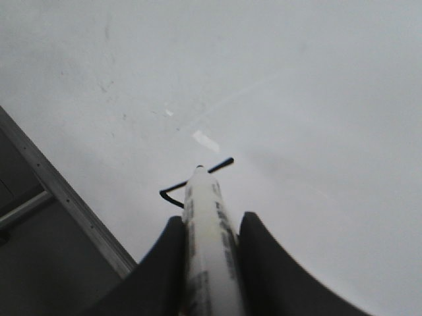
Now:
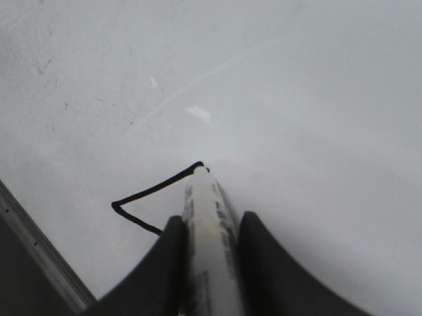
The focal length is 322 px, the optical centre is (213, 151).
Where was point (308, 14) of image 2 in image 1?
[314, 52]
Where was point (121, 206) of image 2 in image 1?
[167, 193]
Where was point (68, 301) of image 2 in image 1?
[119, 271]
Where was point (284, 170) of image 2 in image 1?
[296, 162]
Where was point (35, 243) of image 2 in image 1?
[92, 226]
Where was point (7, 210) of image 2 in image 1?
[68, 200]
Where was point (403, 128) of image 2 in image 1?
[380, 131]
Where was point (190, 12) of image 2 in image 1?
[227, 48]
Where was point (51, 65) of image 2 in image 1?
[113, 85]
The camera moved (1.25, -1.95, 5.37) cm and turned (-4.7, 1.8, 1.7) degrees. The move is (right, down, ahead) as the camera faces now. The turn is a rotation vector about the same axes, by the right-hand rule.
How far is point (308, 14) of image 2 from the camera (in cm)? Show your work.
Same point in image 1: (314, 52)
Lens distortion: small
Without the rotation = (314, 52) rotated by (4.7, -1.8, -1.7) degrees = (302, 20)
Shift in x = 302 - 308 = -6 px, too small to triangulate
Depth by eye ~ 13.9 cm
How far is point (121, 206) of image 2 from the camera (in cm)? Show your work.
Same point in image 1: (167, 193)
Lens distortion: small
Without the rotation = (167, 193) rotated by (4.7, -1.8, -1.7) degrees = (158, 168)
Shift in y = 168 - 206 = -38 px
Pixels from centre = 168 - 151 = 17 px
Depth = (focal length * move down - pixels from centre * move ahead) / shift = (322 * (-1.95) - 17 * 5.37) / (-38) = (-627.9 - 91.29) / (-38) = -719.19 / (-38) = 18.9 cm
